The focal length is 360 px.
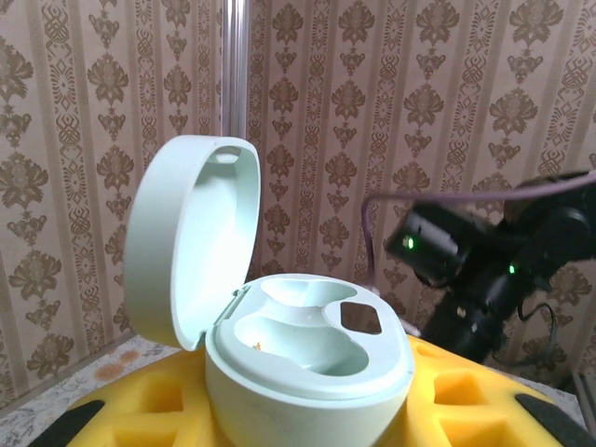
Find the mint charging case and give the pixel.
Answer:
(307, 368)

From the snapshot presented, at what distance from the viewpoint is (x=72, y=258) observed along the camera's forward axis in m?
0.555

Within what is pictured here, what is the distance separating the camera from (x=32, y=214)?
491 millimetres

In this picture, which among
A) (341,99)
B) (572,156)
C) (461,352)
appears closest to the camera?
(461,352)

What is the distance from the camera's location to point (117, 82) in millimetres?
563

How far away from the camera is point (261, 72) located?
762 millimetres

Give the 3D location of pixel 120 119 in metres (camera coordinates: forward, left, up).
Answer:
(0.581, 0.291, 0.168)

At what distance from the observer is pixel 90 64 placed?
0.521 m

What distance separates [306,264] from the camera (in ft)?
2.721

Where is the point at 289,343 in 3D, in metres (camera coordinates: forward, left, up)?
(0.071, 0.002, -0.023)

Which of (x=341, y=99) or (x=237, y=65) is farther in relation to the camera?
(x=237, y=65)

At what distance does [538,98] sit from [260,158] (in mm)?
531

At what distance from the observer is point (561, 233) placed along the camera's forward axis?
10.54 inches

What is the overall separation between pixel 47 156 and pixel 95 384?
1.102ft

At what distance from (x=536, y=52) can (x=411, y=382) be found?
660mm

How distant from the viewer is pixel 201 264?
9.1 centimetres

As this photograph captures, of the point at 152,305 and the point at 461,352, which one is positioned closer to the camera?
the point at 152,305

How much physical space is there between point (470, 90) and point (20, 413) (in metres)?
0.815
